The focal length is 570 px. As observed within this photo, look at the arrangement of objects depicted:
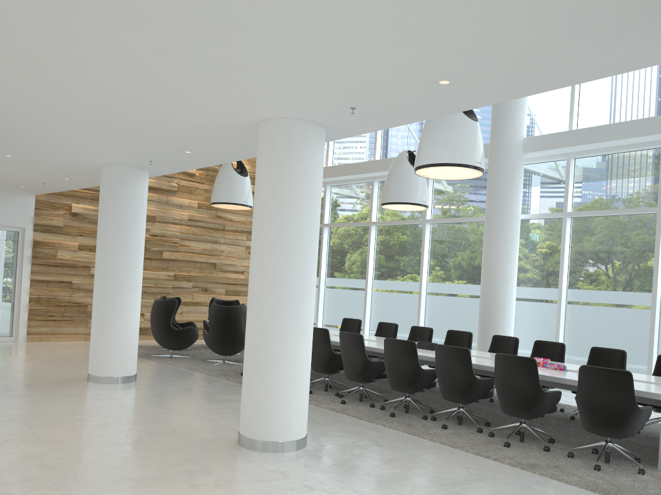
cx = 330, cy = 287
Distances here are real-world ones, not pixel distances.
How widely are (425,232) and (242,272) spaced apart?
17.5ft

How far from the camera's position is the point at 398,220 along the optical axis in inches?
531

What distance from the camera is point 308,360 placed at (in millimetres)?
5498

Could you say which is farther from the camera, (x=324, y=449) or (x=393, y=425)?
(x=393, y=425)

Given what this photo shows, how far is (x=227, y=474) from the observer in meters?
4.62

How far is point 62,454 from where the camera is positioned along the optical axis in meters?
4.84

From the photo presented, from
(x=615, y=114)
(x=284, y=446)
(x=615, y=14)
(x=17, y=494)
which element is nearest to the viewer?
(x=615, y=14)

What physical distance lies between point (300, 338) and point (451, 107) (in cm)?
243

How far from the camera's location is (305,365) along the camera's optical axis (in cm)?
544

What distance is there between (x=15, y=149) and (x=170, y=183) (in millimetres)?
6583

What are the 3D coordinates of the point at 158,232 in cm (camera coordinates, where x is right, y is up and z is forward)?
(-416, 131, 1385)

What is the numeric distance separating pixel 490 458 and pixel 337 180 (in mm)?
10152

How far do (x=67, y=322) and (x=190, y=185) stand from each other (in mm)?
4399

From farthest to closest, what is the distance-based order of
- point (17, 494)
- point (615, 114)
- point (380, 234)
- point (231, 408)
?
point (380, 234) → point (615, 114) → point (231, 408) → point (17, 494)

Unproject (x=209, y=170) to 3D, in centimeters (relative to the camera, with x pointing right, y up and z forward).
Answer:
(-311, 300, 1470)

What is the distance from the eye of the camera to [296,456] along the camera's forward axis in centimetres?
523

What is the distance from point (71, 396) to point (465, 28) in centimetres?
623

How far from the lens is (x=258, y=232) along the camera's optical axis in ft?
17.7

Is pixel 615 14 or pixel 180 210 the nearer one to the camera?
pixel 615 14

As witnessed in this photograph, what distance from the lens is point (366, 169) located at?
532 inches

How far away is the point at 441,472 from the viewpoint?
16.5 feet

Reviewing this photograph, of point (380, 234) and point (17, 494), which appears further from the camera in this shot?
point (380, 234)

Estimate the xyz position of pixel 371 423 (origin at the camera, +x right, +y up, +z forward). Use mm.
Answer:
(480, -1594, 6698)
